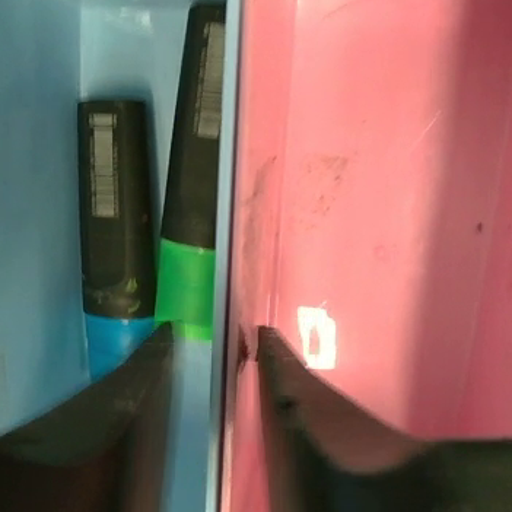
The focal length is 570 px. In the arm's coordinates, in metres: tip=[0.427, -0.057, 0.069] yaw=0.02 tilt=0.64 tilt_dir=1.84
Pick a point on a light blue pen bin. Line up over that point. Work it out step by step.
Light blue pen bin: at (41, 22)
Spot straight below the gripper: (216, 334)
Offset right in the picture: about -0.062 m
Offset up in the picture: about 0.083 m
Picture right, in the arm's axes = (cos(yaw), sin(yaw)) = (cos(0.02), sin(0.02)) = (1.000, 0.020)
Picture up, in the arm's axes = (-sin(yaw), cos(yaw)) = (-0.020, 1.000)
Move = offset right * picture right + offset up * picture up = -0.062 * (1.000, 0.020) + 0.083 * (-0.020, 1.000) = (-0.064, 0.082) m
Target = tip + move = (0.427, -0.057) + (-0.064, 0.082) = (0.363, 0.025) m
Length of the move = sqrt((-0.064)^2 + 0.082^2) = 0.104 m
Lined up before the move (within 0.02 m)? 0.104 >= 0.02, so no
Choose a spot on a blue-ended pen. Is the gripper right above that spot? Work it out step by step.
Blue-ended pen: at (115, 222)
Spot straight below the gripper: (216, 334)
Offset right in the picture: about -0.043 m
Offset up in the picture: about 0.021 m
Picture right, in the arm's axes = (cos(yaw), sin(yaw)) = (cos(0.02), sin(0.02)) = (1.000, 0.020)
Picture up, in the arm's axes = (-sin(yaw), cos(yaw)) = (-0.020, 1.000)
Move = offset right * picture right + offset up * picture up = -0.043 * (1.000, 0.020) + 0.021 * (-0.020, 1.000) = (-0.043, 0.020) m
Target = tip + move = (0.427, -0.057) + (-0.043, 0.020) = (0.384, -0.037) m
Length of the move = sqrt((-0.043)^2 + 0.020^2) = 0.047 m
Lined up (within 0.02 m)? 0.047 >= 0.02, so no
